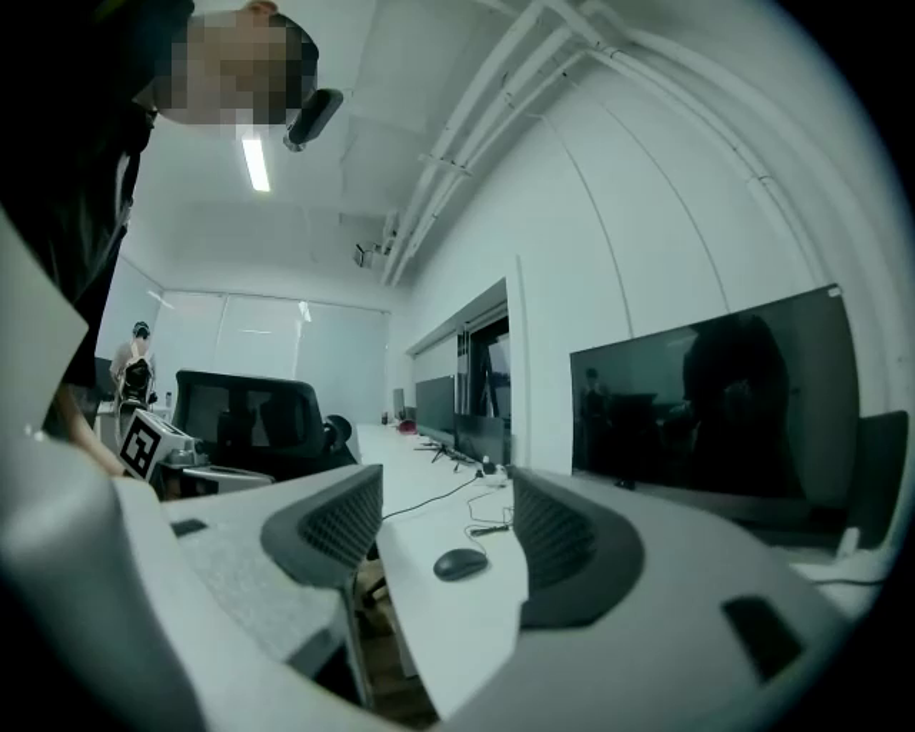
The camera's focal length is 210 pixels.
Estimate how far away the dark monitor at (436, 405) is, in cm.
122.5
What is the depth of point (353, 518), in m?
0.070
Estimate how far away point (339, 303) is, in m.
2.659
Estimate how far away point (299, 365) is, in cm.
239.1
